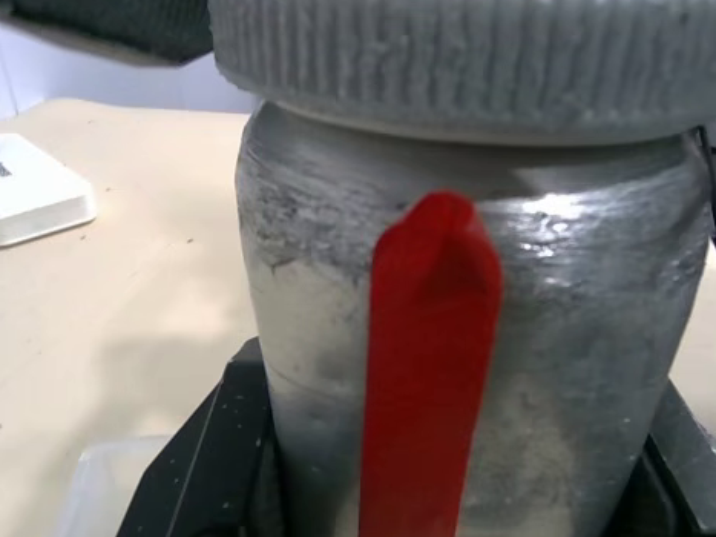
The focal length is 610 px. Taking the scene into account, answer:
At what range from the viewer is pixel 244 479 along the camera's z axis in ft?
0.199

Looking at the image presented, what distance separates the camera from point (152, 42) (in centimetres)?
6.5

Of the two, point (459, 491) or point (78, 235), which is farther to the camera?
point (78, 235)

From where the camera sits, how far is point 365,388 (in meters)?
0.055

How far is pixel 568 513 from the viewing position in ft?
0.194

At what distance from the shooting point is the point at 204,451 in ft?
0.212

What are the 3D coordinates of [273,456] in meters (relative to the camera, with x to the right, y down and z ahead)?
(-0.009, 0.021, 0.067)

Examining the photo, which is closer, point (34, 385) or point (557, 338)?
point (557, 338)

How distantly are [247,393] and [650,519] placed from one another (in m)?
0.046

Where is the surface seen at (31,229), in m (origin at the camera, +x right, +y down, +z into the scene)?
(-0.236, -0.028, 0.448)

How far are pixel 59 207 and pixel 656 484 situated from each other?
46.9 centimetres

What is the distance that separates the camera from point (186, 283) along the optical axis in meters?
0.397

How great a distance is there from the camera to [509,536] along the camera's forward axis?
5.9 cm

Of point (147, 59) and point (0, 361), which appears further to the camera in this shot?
point (0, 361)

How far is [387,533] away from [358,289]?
0.084 feet

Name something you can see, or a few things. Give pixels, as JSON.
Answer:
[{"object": "jar", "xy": [471, 396]}]

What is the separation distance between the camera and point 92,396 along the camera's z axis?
0.304m
